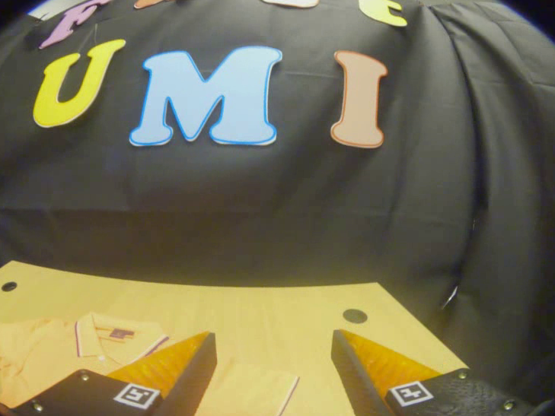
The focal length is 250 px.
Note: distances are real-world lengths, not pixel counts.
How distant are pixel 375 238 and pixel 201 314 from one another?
1.526 ft

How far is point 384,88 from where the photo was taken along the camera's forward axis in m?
0.51

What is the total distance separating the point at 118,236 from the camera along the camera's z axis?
48.9 cm

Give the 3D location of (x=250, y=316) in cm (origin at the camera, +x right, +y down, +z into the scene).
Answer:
(-5.0, 23.0, 41.4)

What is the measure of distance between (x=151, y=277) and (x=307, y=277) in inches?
15.50

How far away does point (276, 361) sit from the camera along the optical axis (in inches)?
11.75

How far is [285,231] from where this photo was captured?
1.830ft

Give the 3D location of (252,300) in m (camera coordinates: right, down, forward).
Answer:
(-0.052, 0.217, 0.470)

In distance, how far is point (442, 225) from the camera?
0.58 metres

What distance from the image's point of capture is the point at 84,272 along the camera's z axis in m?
0.48

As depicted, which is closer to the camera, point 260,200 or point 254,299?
point 254,299

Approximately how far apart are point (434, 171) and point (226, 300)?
0.63 metres

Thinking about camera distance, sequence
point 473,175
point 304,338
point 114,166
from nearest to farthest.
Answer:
point 304,338 → point 114,166 → point 473,175

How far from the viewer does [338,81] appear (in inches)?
19.83

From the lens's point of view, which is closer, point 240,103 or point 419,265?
point 240,103

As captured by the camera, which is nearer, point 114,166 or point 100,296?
point 100,296

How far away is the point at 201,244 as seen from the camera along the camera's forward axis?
0.53 meters

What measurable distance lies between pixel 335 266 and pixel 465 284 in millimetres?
422

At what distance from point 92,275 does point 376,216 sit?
0.77 metres

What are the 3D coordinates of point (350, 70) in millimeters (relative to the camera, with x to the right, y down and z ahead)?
(178, -390, 493)

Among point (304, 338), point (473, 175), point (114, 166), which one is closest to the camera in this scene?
point (304, 338)

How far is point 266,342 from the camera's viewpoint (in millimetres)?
342

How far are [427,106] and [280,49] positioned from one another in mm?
413
